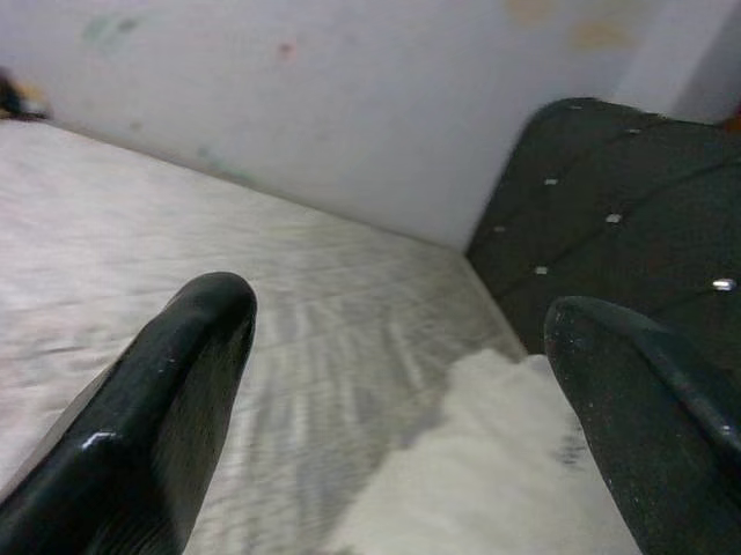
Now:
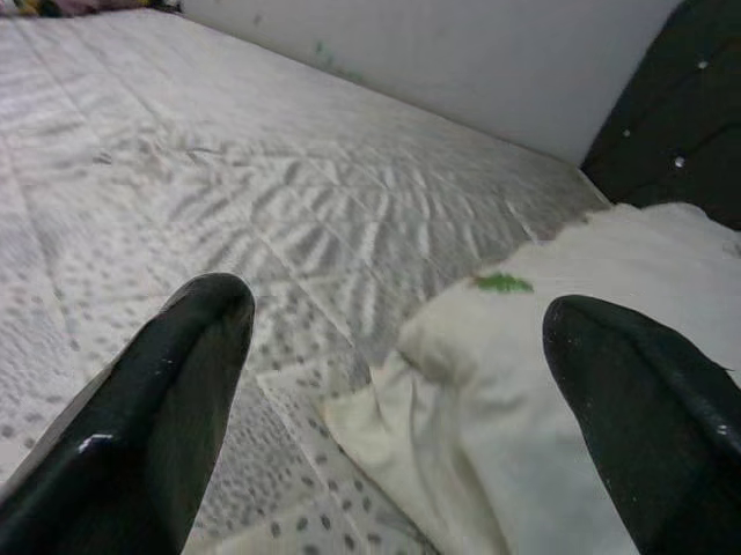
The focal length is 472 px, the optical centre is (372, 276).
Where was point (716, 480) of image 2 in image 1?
on the gripper
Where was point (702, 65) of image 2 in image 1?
[551, 181]
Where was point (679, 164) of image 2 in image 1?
[542, 272]
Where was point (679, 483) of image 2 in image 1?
on the gripper
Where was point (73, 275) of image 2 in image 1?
out of view
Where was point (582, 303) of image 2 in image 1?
on the gripper
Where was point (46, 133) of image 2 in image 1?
out of view
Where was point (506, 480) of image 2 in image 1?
out of view
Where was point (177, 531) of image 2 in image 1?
on the gripper
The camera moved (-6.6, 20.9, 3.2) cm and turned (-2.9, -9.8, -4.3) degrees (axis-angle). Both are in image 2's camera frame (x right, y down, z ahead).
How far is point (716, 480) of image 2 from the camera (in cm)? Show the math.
Same point in image 1: it moves with the camera, so can't triangulate
Depth ≈ 5.8 cm
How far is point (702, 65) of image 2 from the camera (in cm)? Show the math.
Same point in image 1: (551, 181)
Lens distortion: small
Corrected for the turn = (551, 181) rotated by (2.9, 9.8, 4.3) degrees = (662, 165)
Shift in y = 165 − 65 = 100 px
Pixels from centre = 165 − 276 = -111 px
Depth = (focal length × move down − pixels from centre × move ahead) / shift = (472 × 20.9 − (-111) × 3.2) / 100 = (9864.8 − (-355.2)) / 100 = 10220 / 100 = 102.2 cm
